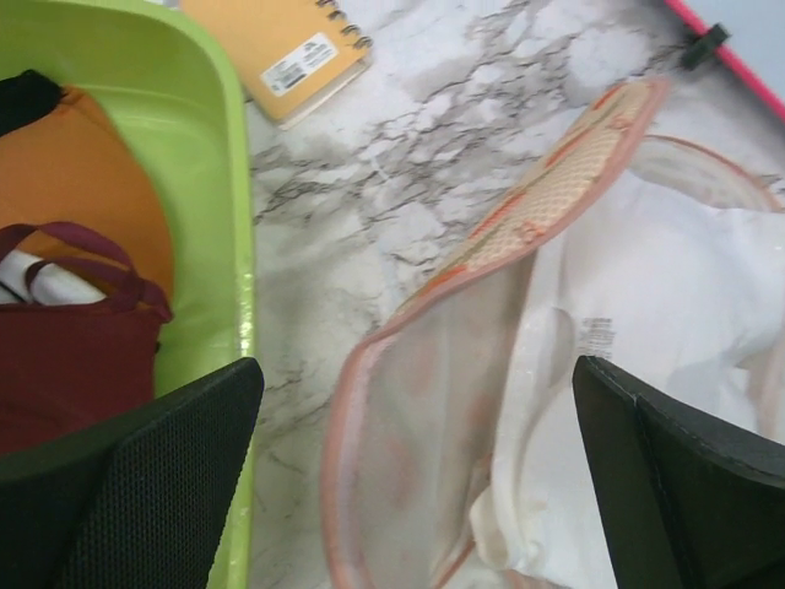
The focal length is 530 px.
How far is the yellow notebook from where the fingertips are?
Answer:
28.5 cm.
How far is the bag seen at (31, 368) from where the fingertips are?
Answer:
21.9 cm.
